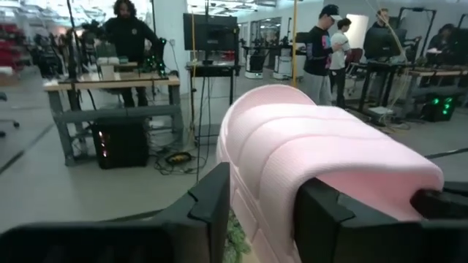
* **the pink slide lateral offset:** right 13 millimeters
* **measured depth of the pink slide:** 101 millimeters
